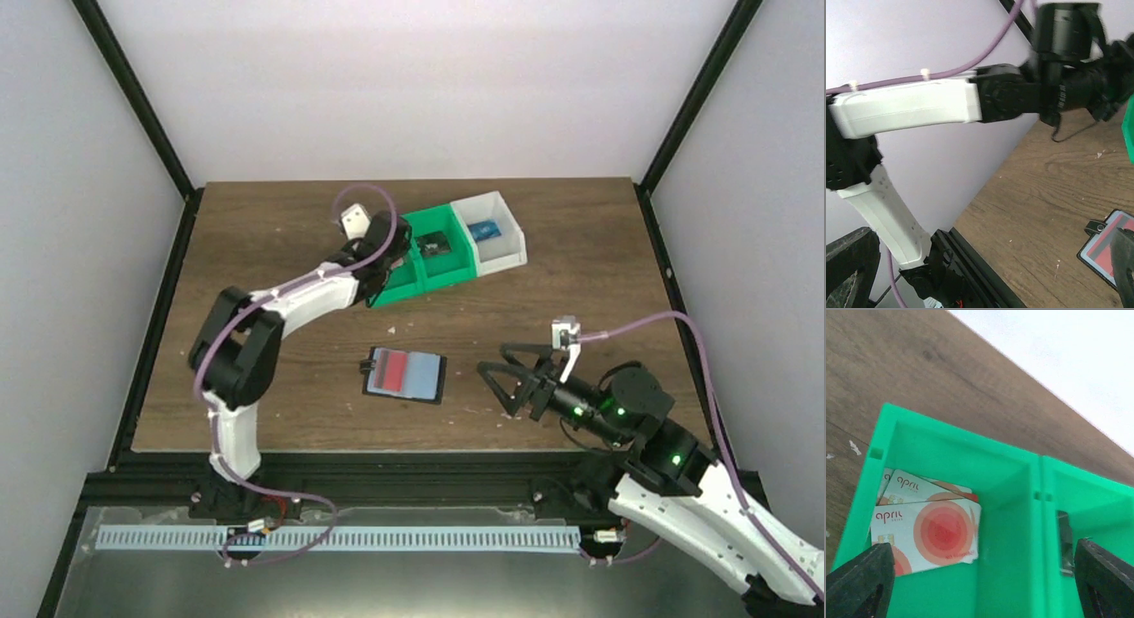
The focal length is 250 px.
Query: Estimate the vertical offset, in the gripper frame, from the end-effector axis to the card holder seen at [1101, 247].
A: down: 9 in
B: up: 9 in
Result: A
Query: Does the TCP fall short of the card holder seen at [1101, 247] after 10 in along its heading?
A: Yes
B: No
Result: B
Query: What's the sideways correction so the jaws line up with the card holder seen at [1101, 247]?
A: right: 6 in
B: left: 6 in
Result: A
